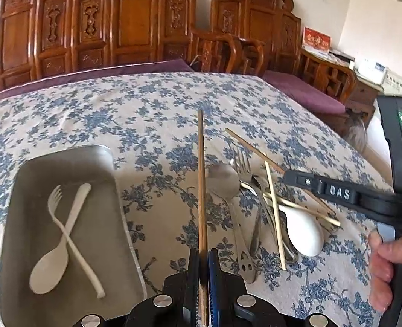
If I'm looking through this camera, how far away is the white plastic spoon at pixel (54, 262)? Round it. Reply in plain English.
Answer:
Approximately 0.17 metres.
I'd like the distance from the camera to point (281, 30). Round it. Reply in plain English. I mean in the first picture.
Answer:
It's 1.37 metres away.
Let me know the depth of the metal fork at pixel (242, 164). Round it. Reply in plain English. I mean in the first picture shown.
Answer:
Depth: 0.35 metres.
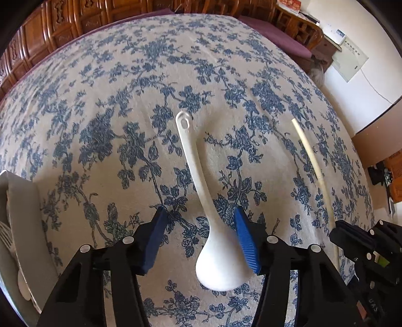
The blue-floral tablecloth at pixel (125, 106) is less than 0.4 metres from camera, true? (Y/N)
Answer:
Y
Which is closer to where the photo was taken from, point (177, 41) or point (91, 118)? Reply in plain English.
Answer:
Point (91, 118), by the look of it.
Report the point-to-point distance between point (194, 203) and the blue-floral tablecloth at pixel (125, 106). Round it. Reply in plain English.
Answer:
Just about 0.14 metres.
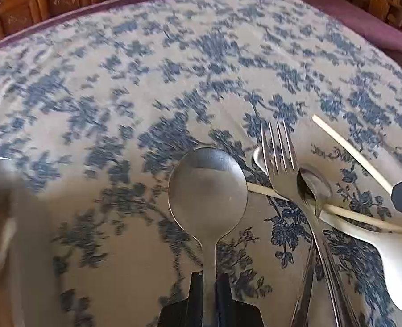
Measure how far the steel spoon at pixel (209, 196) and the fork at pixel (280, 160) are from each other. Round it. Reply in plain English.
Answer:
Close to 0.09 metres.
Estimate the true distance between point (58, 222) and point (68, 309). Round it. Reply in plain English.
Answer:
They're about 0.07 metres apart.
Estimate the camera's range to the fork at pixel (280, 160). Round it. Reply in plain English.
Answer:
0.21 metres or so.
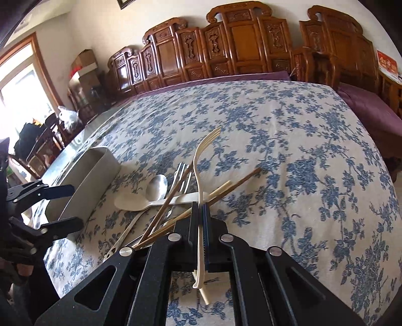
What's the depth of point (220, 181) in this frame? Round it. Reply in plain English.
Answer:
About 0.21 metres.
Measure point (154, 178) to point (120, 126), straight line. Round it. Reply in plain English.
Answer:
approx 0.39 metres
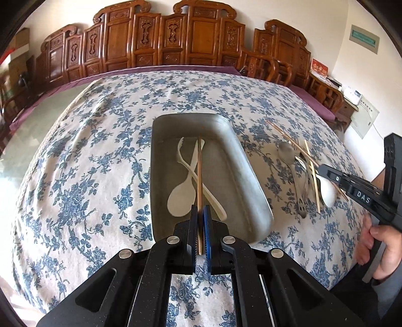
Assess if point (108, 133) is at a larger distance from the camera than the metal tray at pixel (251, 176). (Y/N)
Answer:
Y
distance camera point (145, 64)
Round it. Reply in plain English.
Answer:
0.97 metres.
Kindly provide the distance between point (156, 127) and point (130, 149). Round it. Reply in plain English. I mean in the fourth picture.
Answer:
They're about 0.09 metres apart.
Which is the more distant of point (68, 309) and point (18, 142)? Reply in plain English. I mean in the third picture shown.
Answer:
Point (18, 142) is further away.
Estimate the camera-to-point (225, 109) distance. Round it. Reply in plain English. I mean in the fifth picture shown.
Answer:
It's roughly 0.37 metres from the lens.
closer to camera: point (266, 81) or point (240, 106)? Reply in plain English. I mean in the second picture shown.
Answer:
The nearer one is point (240, 106).
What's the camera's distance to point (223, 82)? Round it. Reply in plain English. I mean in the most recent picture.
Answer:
Estimated at 0.51 metres.
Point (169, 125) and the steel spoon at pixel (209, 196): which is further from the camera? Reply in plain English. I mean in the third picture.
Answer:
The farther one is point (169, 125).
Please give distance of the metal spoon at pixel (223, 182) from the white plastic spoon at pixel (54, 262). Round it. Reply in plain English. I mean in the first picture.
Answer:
Approximately 0.22 metres.
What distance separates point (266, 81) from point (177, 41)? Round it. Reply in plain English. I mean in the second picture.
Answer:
Roughly 0.19 metres in a straight line.
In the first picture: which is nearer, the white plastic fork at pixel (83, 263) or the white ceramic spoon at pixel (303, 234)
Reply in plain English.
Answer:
The white plastic fork is closest.
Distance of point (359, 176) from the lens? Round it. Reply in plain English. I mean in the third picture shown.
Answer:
That's 0.20 metres.
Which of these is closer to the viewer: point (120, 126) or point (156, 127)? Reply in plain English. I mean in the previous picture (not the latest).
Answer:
Point (156, 127) is closer to the camera.
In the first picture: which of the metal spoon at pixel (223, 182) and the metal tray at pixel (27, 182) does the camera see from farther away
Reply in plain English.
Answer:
The metal spoon lies farther out.
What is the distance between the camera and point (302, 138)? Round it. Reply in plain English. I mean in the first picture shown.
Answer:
I'd say 0.47 metres.
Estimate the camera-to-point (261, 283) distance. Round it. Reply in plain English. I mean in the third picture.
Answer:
Approximately 0.15 metres.
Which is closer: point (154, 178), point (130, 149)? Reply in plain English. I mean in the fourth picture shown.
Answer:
Point (154, 178).
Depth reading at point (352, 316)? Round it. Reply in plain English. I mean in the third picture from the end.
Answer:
0.13 metres or so.
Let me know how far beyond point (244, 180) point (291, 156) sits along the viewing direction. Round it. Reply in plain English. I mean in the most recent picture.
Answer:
About 0.08 metres.
